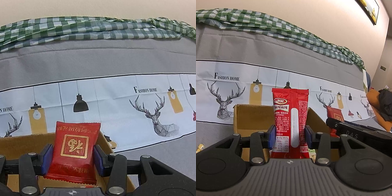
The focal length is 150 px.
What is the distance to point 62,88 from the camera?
53.9 centimetres

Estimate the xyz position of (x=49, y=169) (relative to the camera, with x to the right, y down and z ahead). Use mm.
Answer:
(-43, 65, 118)

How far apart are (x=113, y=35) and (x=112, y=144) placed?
45.1 centimetres

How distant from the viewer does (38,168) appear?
0.282ft

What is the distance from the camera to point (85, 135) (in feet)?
0.486

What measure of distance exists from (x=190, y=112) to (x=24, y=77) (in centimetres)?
75.3

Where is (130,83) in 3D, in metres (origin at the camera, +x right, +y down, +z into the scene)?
(0.137, -0.063, 0.610)

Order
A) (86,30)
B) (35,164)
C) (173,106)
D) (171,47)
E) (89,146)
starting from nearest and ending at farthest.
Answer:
(35,164)
(89,146)
(86,30)
(173,106)
(171,47)

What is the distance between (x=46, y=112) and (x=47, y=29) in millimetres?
325

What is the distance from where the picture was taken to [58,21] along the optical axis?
56.5 centimetres

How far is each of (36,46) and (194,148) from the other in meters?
0.705

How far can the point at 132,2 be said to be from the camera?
74.3 centimetres

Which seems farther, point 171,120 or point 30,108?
point 171,120

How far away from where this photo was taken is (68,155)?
0.424 ft

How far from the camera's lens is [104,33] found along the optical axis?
23.50 inches

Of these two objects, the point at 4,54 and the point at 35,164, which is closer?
the point at 35,164

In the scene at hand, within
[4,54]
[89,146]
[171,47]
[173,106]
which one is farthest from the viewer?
[171,47]

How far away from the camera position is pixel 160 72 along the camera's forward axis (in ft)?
2.185

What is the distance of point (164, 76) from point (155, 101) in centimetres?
14.9

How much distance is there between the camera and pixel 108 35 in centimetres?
60.2

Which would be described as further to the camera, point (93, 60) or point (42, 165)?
point (93, 60)

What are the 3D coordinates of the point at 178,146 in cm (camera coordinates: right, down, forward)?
(29.6, 16.0, 45.2)

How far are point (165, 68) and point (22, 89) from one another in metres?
0.659
